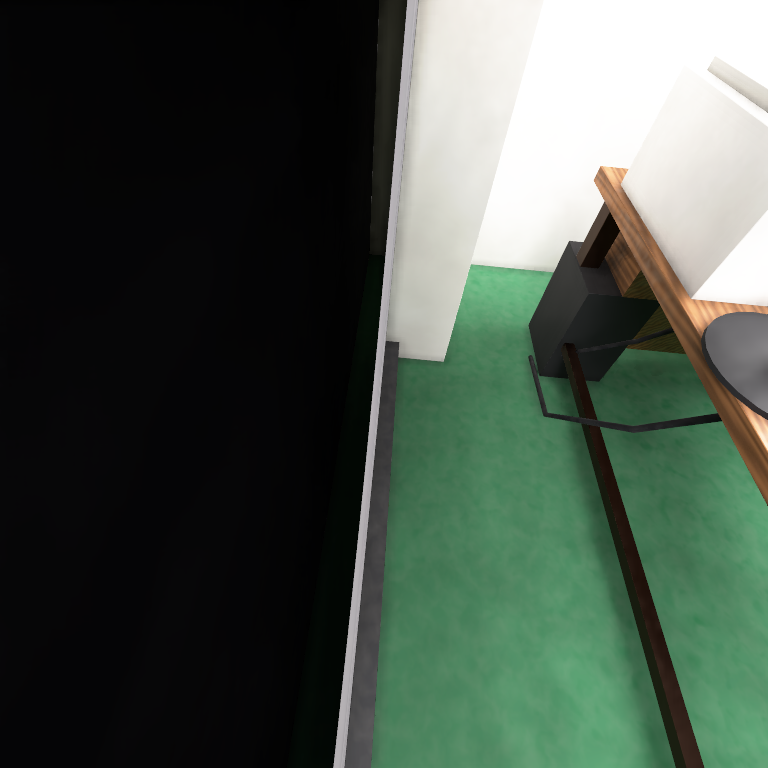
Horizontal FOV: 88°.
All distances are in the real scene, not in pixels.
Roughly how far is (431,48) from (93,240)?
1.06 meters

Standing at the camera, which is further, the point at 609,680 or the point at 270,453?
the point at 609,680

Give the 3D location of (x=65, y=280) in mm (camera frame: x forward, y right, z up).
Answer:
(171, -138, 45)

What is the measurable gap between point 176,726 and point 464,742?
1.00 metres

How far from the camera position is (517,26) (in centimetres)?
88.6

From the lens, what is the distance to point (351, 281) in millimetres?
1399

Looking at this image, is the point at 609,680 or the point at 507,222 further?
the point at 507,222

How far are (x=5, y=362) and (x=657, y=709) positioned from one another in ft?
5.10

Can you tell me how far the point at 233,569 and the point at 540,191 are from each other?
207.4cm

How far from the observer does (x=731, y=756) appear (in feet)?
3.35

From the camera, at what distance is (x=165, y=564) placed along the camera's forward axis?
281mm

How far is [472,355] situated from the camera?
1.82m

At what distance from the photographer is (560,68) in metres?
1.54

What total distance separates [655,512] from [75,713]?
1.68 meters

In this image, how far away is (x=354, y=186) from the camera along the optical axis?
1.21 m

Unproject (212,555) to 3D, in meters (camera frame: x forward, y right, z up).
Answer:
(0.366, -0.159, -0.159)

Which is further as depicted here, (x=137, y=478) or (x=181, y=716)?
(x=181, y=716)

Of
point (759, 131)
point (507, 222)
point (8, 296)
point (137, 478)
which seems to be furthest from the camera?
point (507, 222)

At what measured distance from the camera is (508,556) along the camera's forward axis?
128.9 cm

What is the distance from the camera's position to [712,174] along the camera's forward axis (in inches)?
35.26

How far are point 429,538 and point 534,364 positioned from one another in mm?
920

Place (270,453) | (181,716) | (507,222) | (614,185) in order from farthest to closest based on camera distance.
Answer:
1. (507,222)
2. (614,185)
3. (270,453)
4. (181,716)

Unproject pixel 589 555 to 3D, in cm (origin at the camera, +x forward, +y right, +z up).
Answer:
(130.7, 67.8, -56.6)
